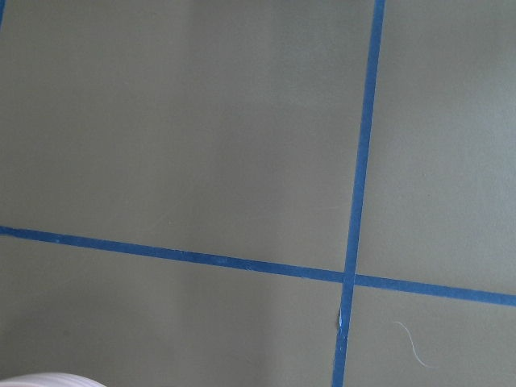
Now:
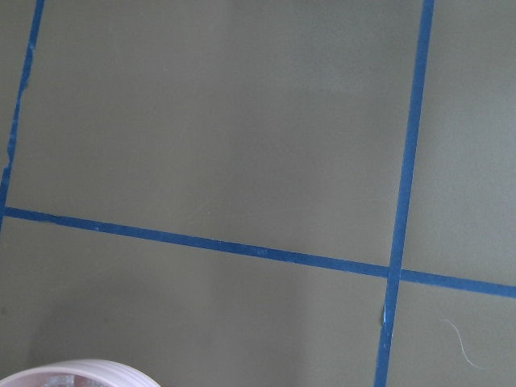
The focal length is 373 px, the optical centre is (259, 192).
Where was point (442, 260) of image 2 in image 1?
[393, 264]
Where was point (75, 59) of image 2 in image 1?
[34, 71]
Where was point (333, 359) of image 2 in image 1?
[292, 363]
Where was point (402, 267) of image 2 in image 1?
[356, 272]
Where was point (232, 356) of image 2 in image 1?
[194, 365]
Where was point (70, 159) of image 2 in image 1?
[29, 171]
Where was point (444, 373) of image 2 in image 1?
[397, 373]
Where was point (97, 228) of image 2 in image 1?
[57, 240]
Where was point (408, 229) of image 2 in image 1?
[361, 236]
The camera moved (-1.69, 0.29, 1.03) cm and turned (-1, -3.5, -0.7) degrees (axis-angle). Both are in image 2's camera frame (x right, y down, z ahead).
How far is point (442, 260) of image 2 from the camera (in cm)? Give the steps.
Match in image 1: (393, 264)
Lens distortion: small
Corrected for the turn = (393, 264) rotated by (1, 3.5, 0.7) degrees = (418, 261)
Parallax in x = 418 - 442 = -24 px
Pixels from centre = 418 - 259 = 159 px
Depth = (focal length * move right - pixels from centre * move ahead) / parallax = (373 * (-1.69) - 159 * 1.03) / (-24) = (-630.37 - 163.77) / (-24) = -794.14 / (-24) = 33.1 cm
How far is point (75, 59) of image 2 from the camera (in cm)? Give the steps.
Match in image 1: (34, 71)
Lens distortion: small
Corrected for the turn = (34, 71) rotated by (1, 3.5, 0.7) degrees = (64, 65)
Parallax in x = 64 - 75 = -11 px
Pixels from centre = 64 - 259 = -195 px
Depth = (focal length * move right - pixels from centre * move ahead) / parallax = (373 * (-1.69) - (-195) * 1.03) / (-11) = (-630.37 - (-200.85)) / (-11) = -429.52 / (-11) = 39.0 cm
